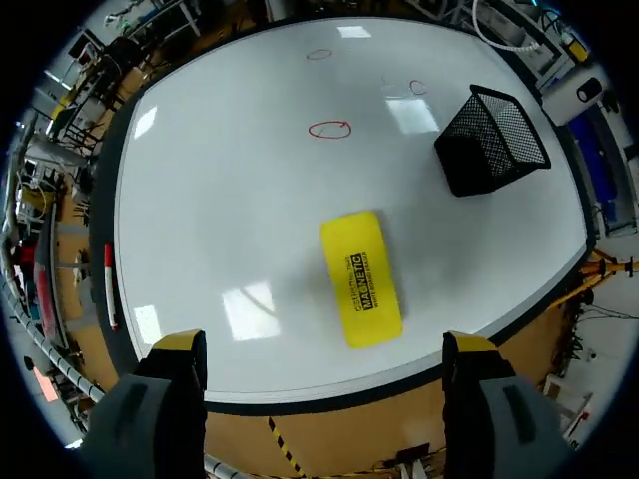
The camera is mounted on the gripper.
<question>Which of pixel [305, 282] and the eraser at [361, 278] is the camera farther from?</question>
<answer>Looks like pixel [305, 282].</answer>
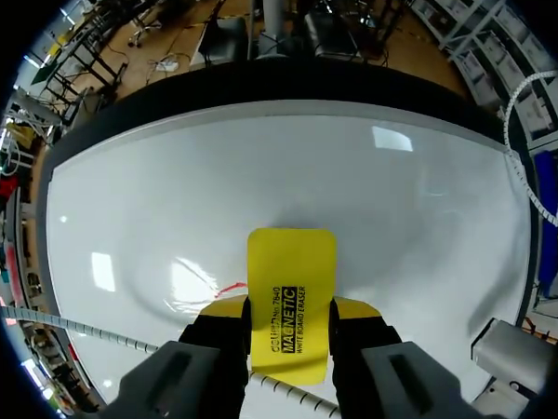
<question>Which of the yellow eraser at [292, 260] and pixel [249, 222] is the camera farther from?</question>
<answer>Looks like pixel [249, 222].</answer>
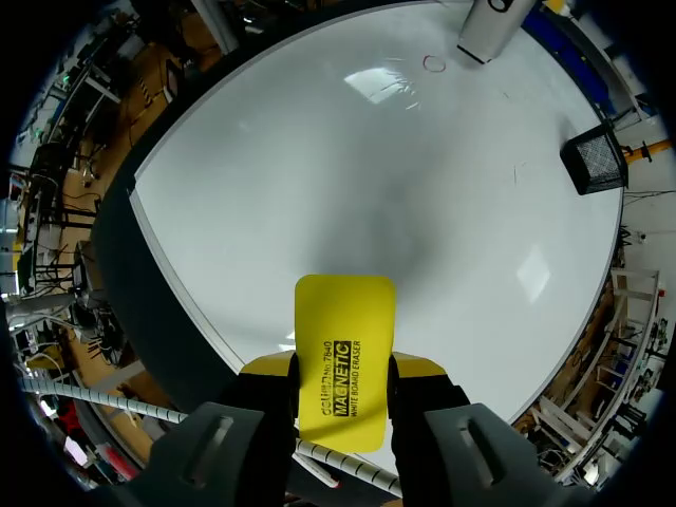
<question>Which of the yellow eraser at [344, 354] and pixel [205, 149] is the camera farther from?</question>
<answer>Looks like pixel [205, 149].</answer>
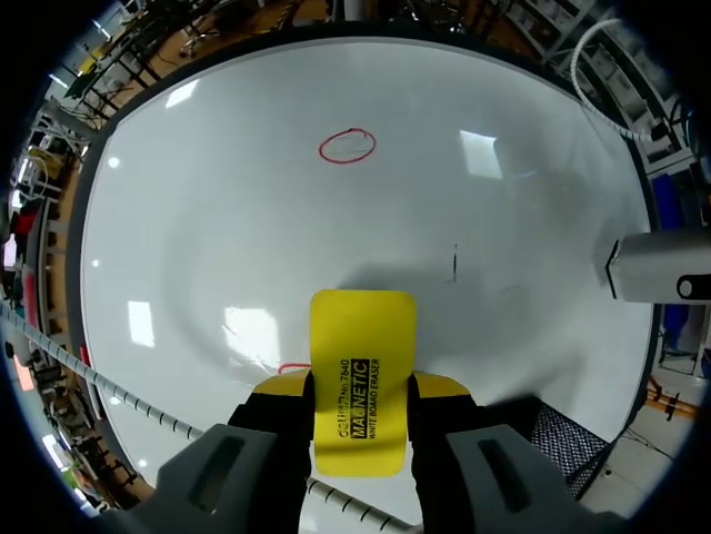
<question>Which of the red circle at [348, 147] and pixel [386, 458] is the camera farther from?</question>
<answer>Looks like the red circle at [348, 147].</answer>
